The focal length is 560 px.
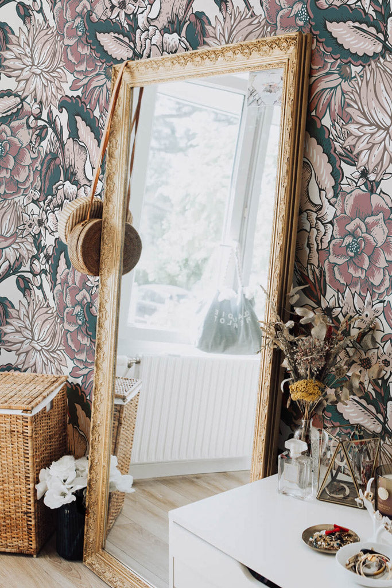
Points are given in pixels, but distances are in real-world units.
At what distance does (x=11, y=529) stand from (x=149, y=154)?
1.45 m

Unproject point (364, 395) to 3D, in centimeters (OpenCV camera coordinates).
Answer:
(43, 26, 144)

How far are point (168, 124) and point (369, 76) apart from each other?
642 mm

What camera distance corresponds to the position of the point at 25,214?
248 cm

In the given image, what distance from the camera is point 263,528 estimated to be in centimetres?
121

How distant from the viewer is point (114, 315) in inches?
76.4

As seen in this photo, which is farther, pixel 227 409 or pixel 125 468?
pixel 125 468

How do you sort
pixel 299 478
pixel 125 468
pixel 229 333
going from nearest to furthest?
pixel 299 478
pixel 229 333
pixel 125 468

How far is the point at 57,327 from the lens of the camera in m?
2.39

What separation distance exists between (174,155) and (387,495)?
3.71 ft

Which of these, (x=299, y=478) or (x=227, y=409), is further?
(x=227, y=409)

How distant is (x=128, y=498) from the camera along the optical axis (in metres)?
1.88

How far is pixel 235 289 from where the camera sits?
5.24 ft

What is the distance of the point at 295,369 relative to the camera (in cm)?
143

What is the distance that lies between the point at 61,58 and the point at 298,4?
116 centimetres

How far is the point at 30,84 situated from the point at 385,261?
69.8 inches

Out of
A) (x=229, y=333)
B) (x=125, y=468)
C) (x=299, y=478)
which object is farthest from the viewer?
(x=125, y=468)

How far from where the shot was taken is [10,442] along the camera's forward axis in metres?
2.00

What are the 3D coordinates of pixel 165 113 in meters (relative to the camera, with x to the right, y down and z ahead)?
(-0.10, -0.58, 1.78)

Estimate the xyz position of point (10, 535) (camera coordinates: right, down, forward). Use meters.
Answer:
(-0.69, 0.89, 2.06)

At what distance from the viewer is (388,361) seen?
139 centimetres

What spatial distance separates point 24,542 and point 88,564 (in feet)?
0.82

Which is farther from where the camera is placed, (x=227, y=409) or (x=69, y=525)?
(x=69, y=525)
